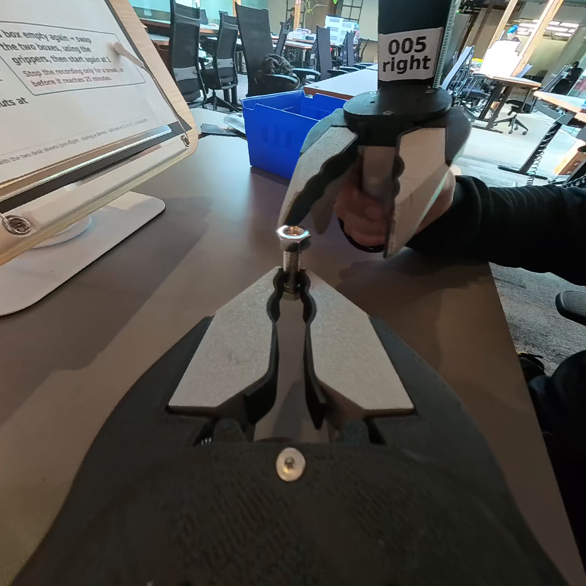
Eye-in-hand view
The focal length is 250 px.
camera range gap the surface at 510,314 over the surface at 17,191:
1.178 m
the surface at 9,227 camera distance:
0.140 m
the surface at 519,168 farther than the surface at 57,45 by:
2.894 m
